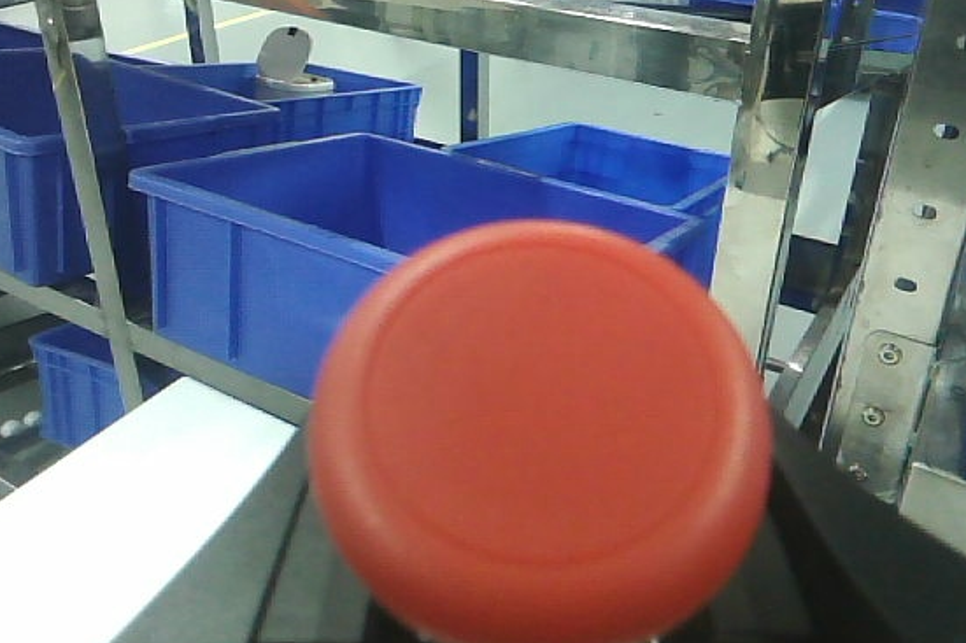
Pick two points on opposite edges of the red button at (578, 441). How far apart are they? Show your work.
Real size ≈ 4.0 cm
Opposite edges: (309, 441), (772, 441)
Size in pixels = 772 - 309 = 463 px
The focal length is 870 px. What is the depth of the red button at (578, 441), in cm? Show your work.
Distance from the camera = focal length * real size / size in pixels = 870 * 4.0 / 463 = 7.5 cm
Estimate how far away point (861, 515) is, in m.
0.083
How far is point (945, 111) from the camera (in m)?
0.475
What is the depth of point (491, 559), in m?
0.071
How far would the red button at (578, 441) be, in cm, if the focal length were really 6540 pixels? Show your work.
Distance from the camera = focal length * real size / size in pixels = 6540 * 4.0 / 463 = 56.5 cm
